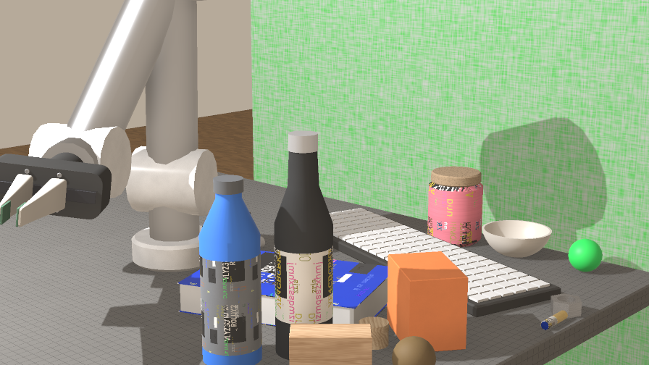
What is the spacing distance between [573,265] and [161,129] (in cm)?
55.8

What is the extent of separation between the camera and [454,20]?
172.3cm

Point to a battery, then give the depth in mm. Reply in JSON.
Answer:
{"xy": [554, 320], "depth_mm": 1103}

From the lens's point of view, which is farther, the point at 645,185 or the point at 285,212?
the point at 645,185

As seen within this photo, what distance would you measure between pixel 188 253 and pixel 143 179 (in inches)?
4.41

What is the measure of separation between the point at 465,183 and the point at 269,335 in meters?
0.42

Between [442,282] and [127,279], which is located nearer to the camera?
[442,282]

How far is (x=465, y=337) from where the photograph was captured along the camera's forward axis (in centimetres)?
104.1

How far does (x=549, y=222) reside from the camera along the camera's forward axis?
166.0cm

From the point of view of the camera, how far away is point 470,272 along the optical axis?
123.9cm

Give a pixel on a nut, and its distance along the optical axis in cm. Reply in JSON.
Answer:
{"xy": [566, 305], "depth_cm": 112.8}

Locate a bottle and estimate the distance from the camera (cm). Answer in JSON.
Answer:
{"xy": [230, 279], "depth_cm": 97.4}

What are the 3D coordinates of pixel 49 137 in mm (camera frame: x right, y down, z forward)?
(-331, -54, 1200)

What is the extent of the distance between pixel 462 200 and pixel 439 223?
48 mm

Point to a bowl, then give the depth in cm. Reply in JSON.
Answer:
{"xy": [516, 232], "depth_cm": 140.5}

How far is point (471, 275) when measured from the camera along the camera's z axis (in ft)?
4.02

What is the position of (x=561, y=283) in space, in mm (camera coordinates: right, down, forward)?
(297, 127, 1248)

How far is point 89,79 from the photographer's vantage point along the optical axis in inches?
48.23

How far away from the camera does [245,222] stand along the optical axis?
0.98m

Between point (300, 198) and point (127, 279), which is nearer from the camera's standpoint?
point (300, 198)

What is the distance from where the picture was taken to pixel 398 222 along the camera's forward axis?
1.47 metres
